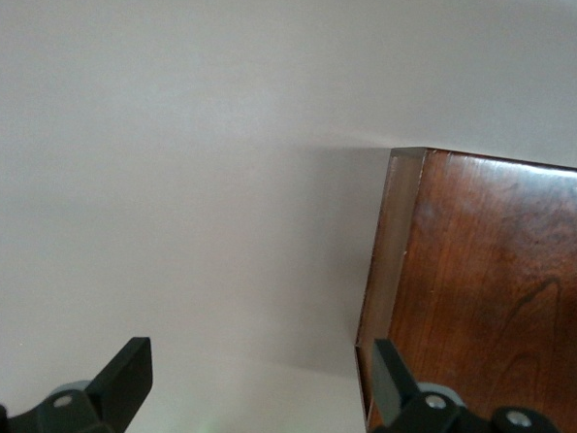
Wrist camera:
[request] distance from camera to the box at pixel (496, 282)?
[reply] around 401 mm
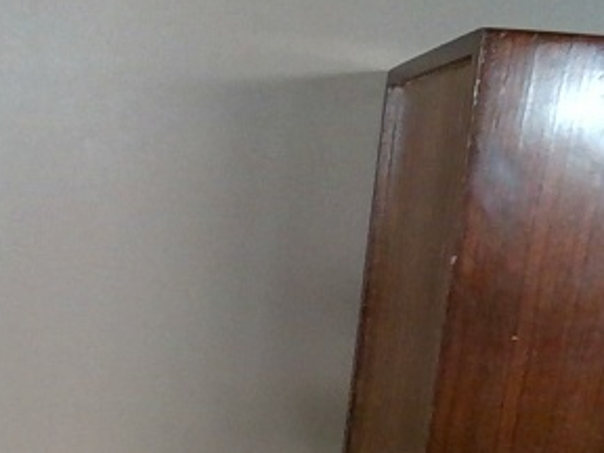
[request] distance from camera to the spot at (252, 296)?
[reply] around 635 mm
